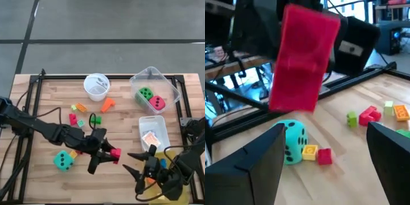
Q: If we only count the gripper's forward direction, how far is the block at (x=301, y=57) from the fingertips? Answer in millimetres.
A: 15
Q: Test item: indicate whether the block at (x=301, y=57) is located left or right of the gripper.
A: left
Q: Up or down, and how much, to bring the fingers in line with the block at (x=301, y=57) in the wrist camera picture? Answer in millimetres.
A: up 42
